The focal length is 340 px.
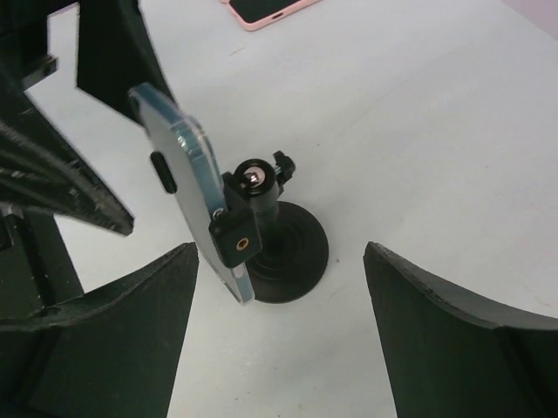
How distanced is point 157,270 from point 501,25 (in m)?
0.605

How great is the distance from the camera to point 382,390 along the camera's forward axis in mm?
318

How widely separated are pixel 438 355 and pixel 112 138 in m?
0.469

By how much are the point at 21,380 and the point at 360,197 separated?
37.0 centimetres

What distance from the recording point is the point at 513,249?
0.364 meters

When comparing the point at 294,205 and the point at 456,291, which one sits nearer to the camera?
the point at 456,291

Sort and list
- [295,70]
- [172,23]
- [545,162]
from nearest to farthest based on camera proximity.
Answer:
1. [545,162]
2. [295,70]
3. [172,23]

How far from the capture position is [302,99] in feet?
1.498

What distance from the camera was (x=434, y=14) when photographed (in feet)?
1.673

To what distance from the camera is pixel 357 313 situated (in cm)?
34.6

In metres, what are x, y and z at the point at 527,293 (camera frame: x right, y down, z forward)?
(0.251, 0.084, 0.346)

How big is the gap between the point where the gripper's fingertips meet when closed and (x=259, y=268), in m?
0.207

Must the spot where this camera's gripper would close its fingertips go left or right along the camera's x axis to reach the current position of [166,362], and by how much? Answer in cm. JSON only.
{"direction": "left", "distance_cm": 3.7}

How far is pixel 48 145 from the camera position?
5.30 inches

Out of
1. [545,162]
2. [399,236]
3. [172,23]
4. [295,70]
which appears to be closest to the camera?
[399,236]

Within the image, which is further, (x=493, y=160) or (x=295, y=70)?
(x=295, y=70)

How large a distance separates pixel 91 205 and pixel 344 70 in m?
0.413

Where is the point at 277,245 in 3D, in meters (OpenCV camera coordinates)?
(-0.006, 0.035, 0.362)

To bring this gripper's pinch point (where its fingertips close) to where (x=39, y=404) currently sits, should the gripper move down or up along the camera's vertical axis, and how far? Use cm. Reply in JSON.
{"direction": "down", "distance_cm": 1.7}

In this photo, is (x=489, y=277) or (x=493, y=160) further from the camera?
(x=493, y=160)

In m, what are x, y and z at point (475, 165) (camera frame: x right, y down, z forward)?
(0.232, -0.056, 0.407)

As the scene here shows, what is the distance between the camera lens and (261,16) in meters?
0.508

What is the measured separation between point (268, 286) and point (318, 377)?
98 mm

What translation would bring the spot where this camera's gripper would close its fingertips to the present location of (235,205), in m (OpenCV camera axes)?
(-0.023, -0.020, 0.024)

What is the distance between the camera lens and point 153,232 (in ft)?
1.286

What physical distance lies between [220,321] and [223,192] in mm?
218

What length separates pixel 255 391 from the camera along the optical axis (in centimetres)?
32.3
